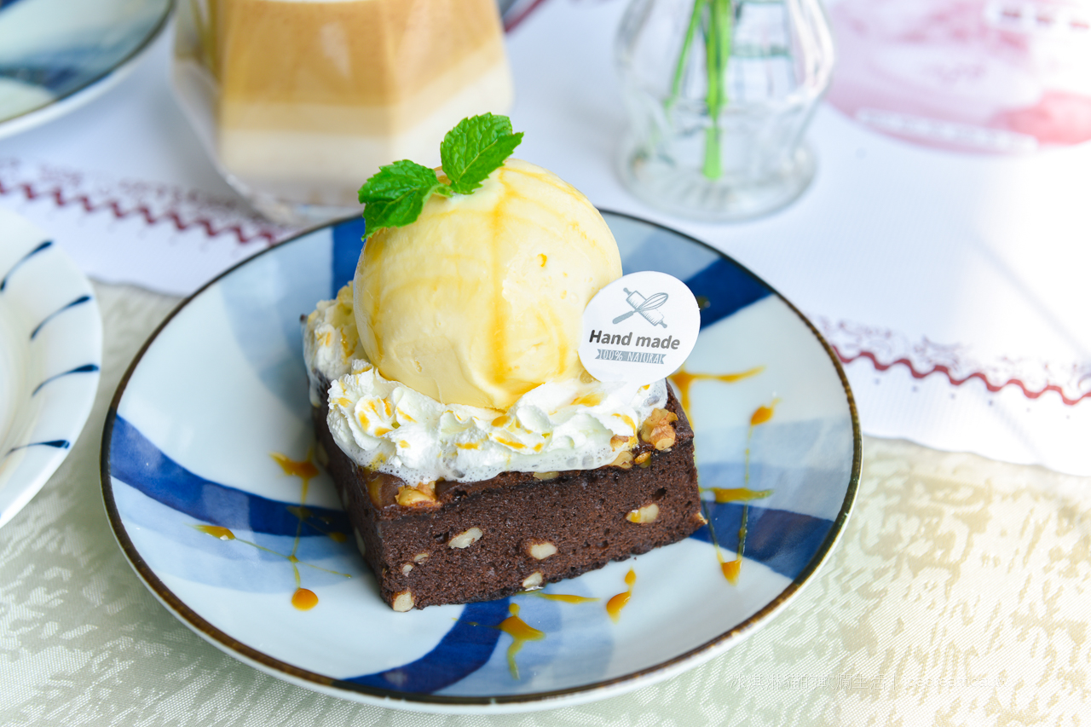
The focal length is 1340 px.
true distance the mint leaf sprig at (423,181) to the white ceramic plate at (457,655): 99 mm
the white ceramic plate at (457,655) depth: 276 mm
point-to-point distance the brownie slice at (515,519)–the scoop of ice cream at (484,288): 53 mm
the mint leaf sprig distance from viewpoint: 281 mm
the scoop of ice cream at (484,288) depth (from camera): 275 mm
estimated depth of the whipped cream layer: 282 mm
